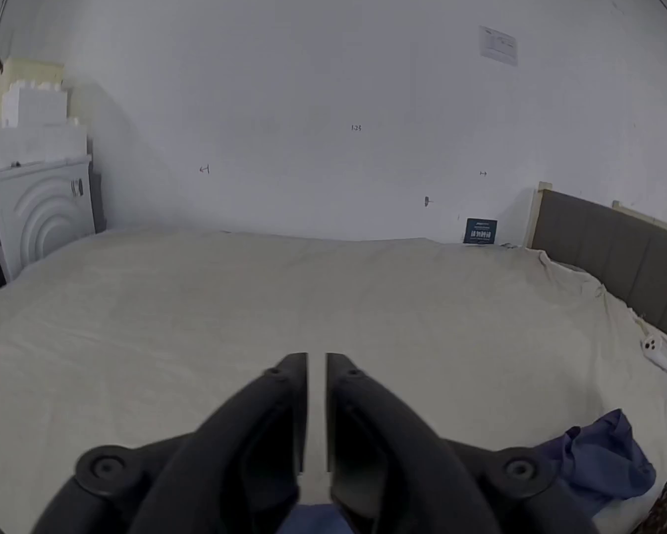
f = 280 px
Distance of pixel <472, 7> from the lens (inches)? 31.8 inches
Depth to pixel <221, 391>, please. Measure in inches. 15.5 inches
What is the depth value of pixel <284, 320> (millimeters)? 583 millimeters
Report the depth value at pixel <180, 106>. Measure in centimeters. 96.3 centimeters
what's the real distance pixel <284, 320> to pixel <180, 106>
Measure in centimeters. 105.3 centimeters
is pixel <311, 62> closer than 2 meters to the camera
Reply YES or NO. YES
